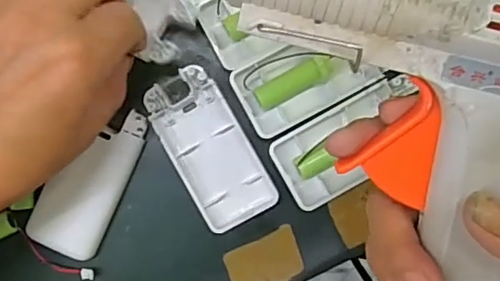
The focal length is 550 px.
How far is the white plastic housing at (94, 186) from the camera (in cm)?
33.0
